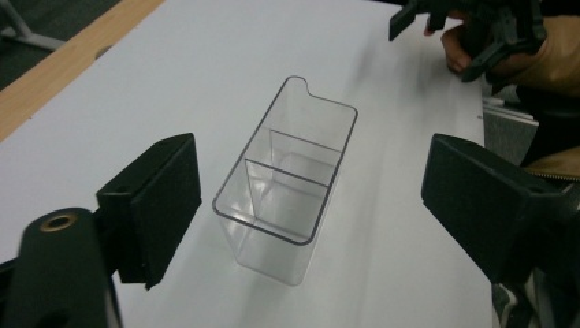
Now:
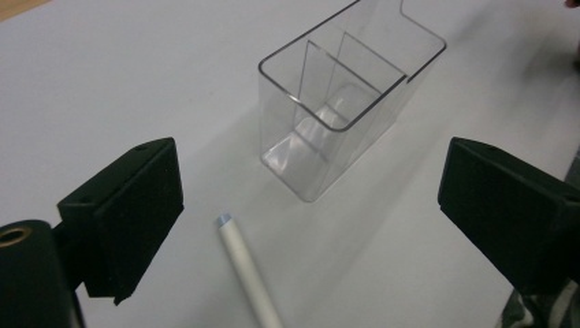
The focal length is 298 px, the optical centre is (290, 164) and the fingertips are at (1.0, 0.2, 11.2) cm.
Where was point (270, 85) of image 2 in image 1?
[227, 221]
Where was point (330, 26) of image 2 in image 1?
[258, 134]
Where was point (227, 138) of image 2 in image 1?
[198, 253]
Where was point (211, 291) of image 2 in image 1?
out of view
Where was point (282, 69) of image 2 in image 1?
[231, 194]
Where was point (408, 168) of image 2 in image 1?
[367, 213]
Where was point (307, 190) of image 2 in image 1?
[292, 275]
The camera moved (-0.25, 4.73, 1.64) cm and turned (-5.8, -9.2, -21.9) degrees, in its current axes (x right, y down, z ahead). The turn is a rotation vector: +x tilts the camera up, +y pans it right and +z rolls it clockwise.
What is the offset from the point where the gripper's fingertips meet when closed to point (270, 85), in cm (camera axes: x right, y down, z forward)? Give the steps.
Match in image 1: (227, 221)
Lens distortion: small
With the camera's turn undone = (227, 221) rotated by (5.8, 9.2, 21.9) degrees = (265, 172)
Disparity in y = 172 - 85 = 87 px
Pixels from centre = 172 - 164 = 8 px
Depth = (focal length * move down - pixels from centre * move ahead) / disparity = (298 * 4.73 - 8 * 1.64) / 87 = (1409.54 - 13.12) / 87 = 1396.42 / 87 = 16.1 cm
Right of the camera = (x - centre x) * depth / focal length = (270 - 290) * 16.1 / 298 = -1.1 cm
Down from the camera = (y - centre y) * depth / focal length = (85 - 164) * 16.1 / 298 = -4.3 cm
From the fingertips = (right, down, depth) - fingertips = (-1.1, -4.3, 16.1) - (1.0, 0.2, 11.2) = (-2.1, -4.5, 4.9) cm
Is that point where the fingertips would close? no
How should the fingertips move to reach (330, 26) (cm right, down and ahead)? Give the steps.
Match in image 1: (258, 134)
Lens distortion: small
With the camera's turn undone = (258, 134) rotated by (5.8, 9.2, 21.9) degrees = (324, 103)
Disparity in y = 103 - 26 = 77 px
Pixels from centre = 103 - 164 = -61 px
Depth = (focal length * move down - pixels from centre * move ahead) / disparity = (298 * 4.73 - (-61) * 1.64) / 77 = (1409.54 - (-100.04)) / 77 = 1509.58 / 77 = 19.6 cm
Right of the camera = (x - centre x) * depth / focal length = (330 - 290) * 19.6 / 298 = 2.6 cm
Down from the camera = (y - centre y) * depth / focal length = (26 - 164) * 19.6 / 298 = -9.1 cm
From the fingertips = (right, down, depth) - fingertips = (2.6, -9.1, 19.6) - (1.0, 0.2, 11.2) = (1.6, -9.3, 8.4) cm
Is that point where the fingertips would close? no
